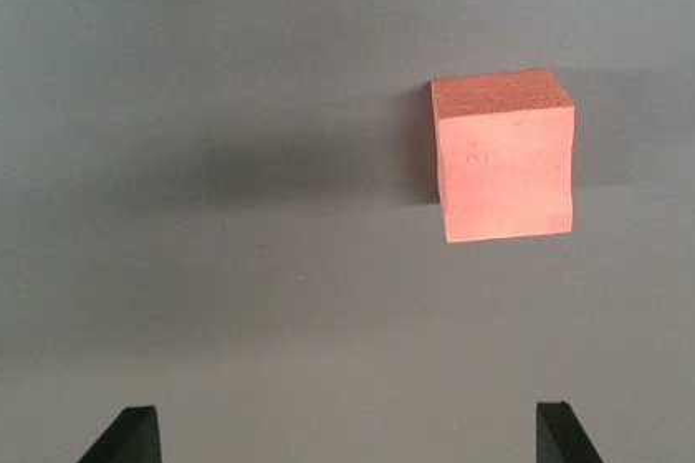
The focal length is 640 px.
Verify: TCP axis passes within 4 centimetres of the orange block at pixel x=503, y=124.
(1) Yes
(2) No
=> 2
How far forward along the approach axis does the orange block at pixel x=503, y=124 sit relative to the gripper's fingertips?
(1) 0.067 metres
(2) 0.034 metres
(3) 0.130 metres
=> 3
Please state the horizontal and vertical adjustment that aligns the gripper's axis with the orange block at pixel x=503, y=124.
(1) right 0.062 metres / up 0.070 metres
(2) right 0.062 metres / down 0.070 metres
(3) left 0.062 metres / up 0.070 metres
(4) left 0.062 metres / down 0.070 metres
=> 1
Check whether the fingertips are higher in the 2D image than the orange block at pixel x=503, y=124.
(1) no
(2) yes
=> 1
